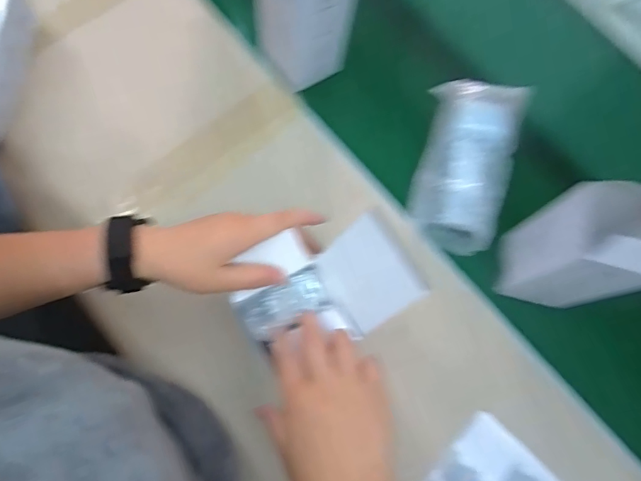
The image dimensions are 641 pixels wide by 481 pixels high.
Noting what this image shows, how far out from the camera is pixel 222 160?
583mm

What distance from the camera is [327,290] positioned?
1.245 feet

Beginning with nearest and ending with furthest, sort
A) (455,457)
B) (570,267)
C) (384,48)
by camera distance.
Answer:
(570,267)
(455,457)
(384,48)

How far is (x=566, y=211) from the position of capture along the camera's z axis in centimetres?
46.5

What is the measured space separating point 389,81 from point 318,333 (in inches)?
30.89

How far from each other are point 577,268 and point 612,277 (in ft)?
0.10

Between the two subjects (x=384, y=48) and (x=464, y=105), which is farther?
(x=384, y=48)

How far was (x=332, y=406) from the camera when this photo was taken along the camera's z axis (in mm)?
307

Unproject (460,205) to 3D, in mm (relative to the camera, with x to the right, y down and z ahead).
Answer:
(154, -39, 545)

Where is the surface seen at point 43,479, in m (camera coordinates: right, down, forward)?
(-0.110, 0.095, 0.187)

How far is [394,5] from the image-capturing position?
2.892ft

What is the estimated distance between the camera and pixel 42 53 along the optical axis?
592 mm

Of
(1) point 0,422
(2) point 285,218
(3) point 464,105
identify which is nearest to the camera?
(1) point 0,422

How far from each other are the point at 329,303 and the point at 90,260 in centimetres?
18.0

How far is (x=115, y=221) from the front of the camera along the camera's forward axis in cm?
35.9

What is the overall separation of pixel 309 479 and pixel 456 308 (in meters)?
0.32

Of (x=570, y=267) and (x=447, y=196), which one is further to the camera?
(x=447, y=196)

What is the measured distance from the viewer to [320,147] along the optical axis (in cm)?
57.8

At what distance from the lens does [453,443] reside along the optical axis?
0.51 meters

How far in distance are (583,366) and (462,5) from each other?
642mm

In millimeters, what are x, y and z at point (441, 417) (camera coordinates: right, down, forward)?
(126, 184, 507)

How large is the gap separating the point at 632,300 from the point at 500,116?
370 mm

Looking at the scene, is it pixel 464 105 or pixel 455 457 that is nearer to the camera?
pixel 455 457
